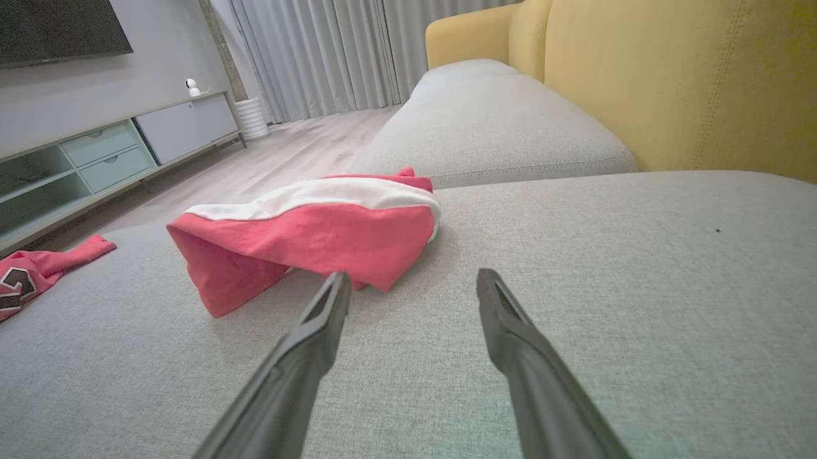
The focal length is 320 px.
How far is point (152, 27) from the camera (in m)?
2.315
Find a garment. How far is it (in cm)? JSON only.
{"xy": [350, 224], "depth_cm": 21.4}
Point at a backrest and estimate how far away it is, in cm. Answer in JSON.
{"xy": [690, 71], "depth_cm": 42.7}
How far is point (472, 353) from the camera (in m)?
0.181
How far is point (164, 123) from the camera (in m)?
2.060
